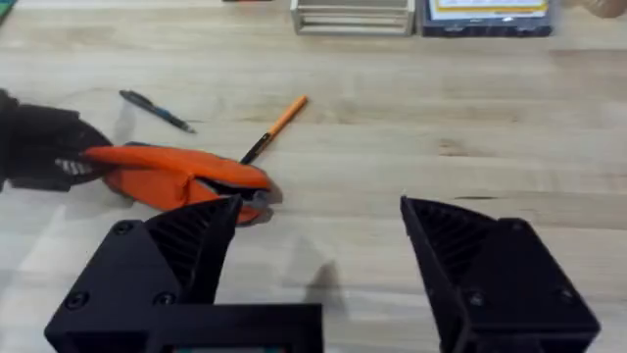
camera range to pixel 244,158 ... 0.49 m
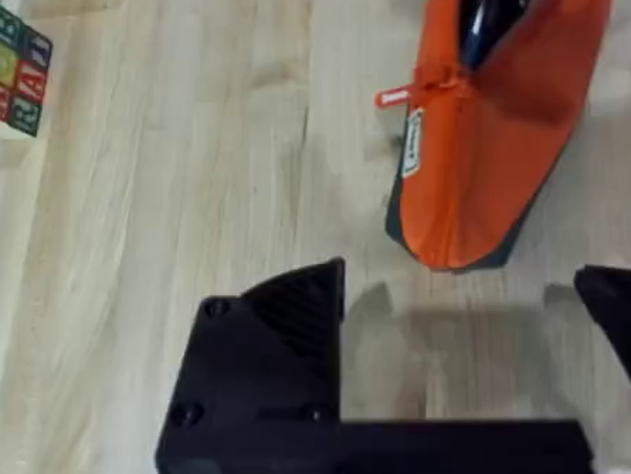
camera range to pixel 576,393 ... 0.27 m
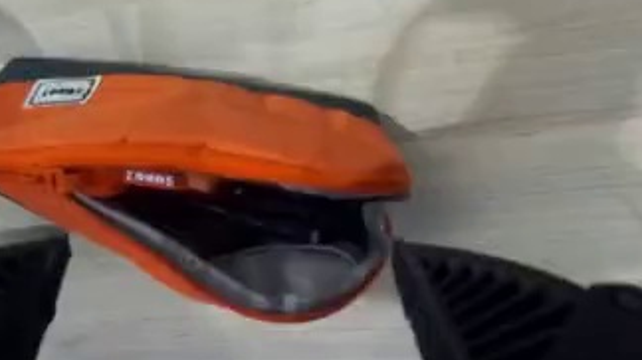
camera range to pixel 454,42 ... 0.36 m
